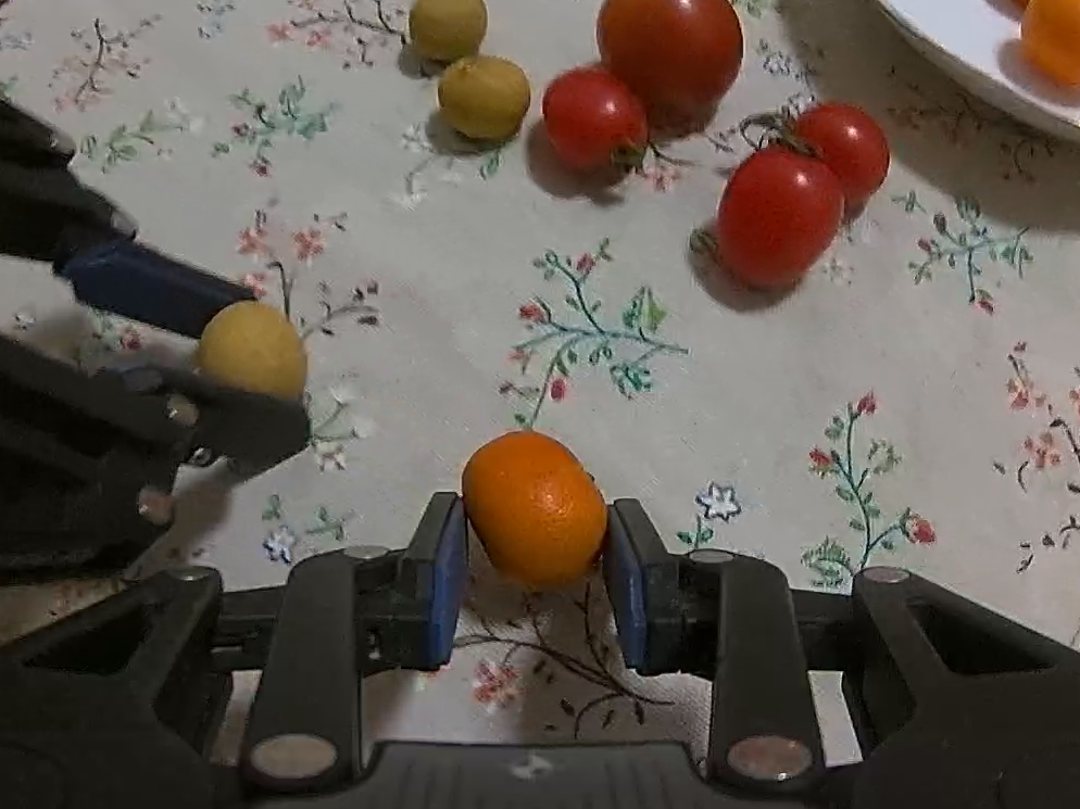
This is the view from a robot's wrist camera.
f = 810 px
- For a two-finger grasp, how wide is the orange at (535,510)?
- 2.2 cm
